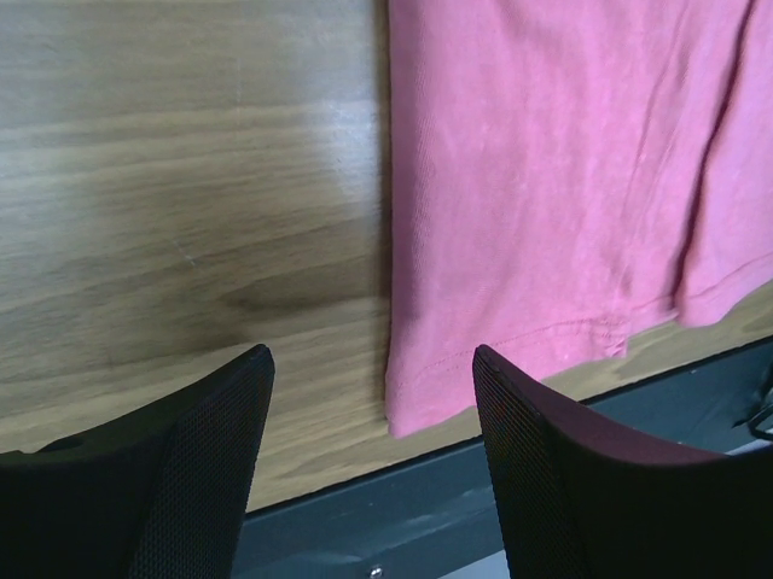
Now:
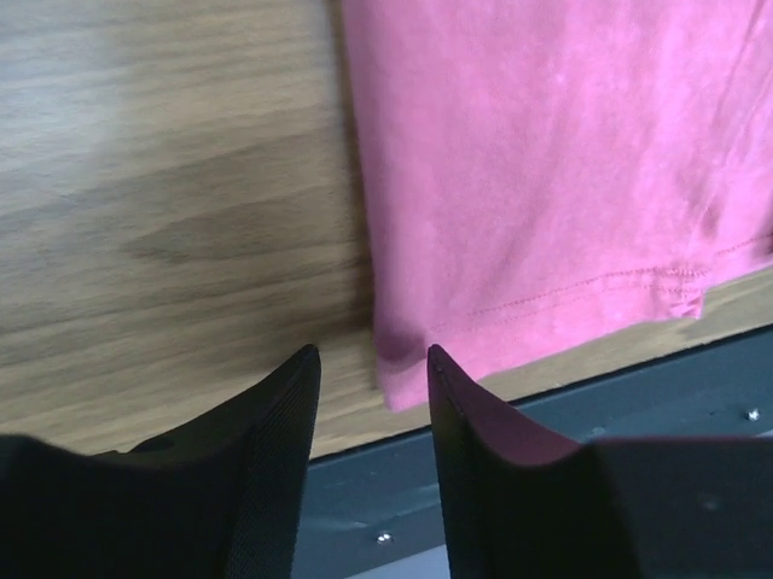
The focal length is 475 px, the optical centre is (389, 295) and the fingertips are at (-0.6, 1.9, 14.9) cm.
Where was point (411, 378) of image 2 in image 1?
[413, 405]
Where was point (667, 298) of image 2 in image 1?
[601, 342]
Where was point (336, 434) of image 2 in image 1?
[346, 463]
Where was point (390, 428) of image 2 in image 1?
[391, 458]
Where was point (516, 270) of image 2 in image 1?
[492, 320]
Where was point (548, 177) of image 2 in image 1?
[515, 251]
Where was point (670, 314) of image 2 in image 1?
[604, 354]
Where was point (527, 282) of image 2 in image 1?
[500, 329]
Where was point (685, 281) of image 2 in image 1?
[612, 329]
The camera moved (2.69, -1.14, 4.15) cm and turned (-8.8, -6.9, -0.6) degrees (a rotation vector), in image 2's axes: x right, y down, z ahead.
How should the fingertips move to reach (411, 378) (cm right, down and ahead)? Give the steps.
Match in image 1: (413, 405)
Lens distortion: small
Without the rotation = (413, 405) rotated by (8.8, 6.9, 0.6) degrees = (469, 332)
Disparity in x = 469 - 411 = 58 px
Pixels from centre = 469 - 389 = 80 px
Depth = (focal length · move right - pixels from centre · move ahead) / disparity = (475 · 2.69 - 80 · 4.15) / 58 = (1277.75 - 332) / 58 = 945.75 / 58 = 16.3 cm
Right of the camera = (x - centre x) · depth / focal length = (411 - 389) · 16.3 / 475 = 0.8 cm
Down from the camera = (y - centre y) · depth / focal length = (378 - 295) · 16.3 / 475 = 2.8 cm
From the fingertips = (right, down, depth) - fingertips = (0.8, 2.8, 16.3) - (-0.6, 1.9, 14.9) = (1.4, 0.9, 1.4) cm
Between the fingers? maybe
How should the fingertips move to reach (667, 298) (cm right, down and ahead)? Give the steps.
Match in image 1: (601, 342)
Lens distortion: small
Without the rotation = (601, 342) rotated by (8.8, 6.9, 0.6) degrees = (673, 272)
Disparity in y = 272 - 298 = -26 px
Pixels from centre = 272 - 295 = -23 px
Depth = (focal length · move down - pixels from centre · move ahead) / disparity = (475 · (-1.14) - (-23) · 4.15) / (-26) = (-541.5 - (-95.45)) / (-26) = -446.05 / (-26) = 17.2 cm
Right of the camera = (x - centre x) · depth / focal length = (667 - 389) · 17.2 / 475 = 10.1 cm
Down from the camera = (y - centre y) · depth / focal length = (298 - 295) · 17.2 / 475 = 0.1 cm
From the fingertips = (right, down, depth) - fingertips = (10.1, 0.1, 17.2) - (-0.6, 1.9, 14.9) = (10.7, -1.8, 2.3) cm
Between the fingers? no
